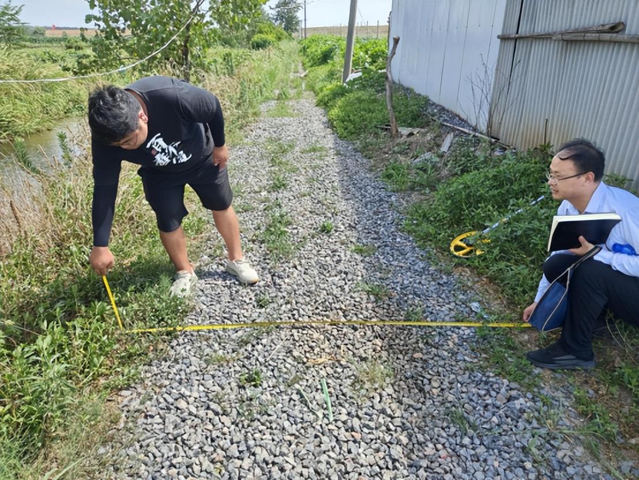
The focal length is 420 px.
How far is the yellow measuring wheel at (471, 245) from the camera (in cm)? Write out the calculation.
Opposite edges: (449, 249), (489, 239)
Physical span ≈ 39.1 cm
Apparent span = sqrt((489 - 449)^2 + (249 - 239)^2) = 41 px
Depth = focal length * physical span / apparent span = 420 * 39.1 / 41 = 400.5 cm
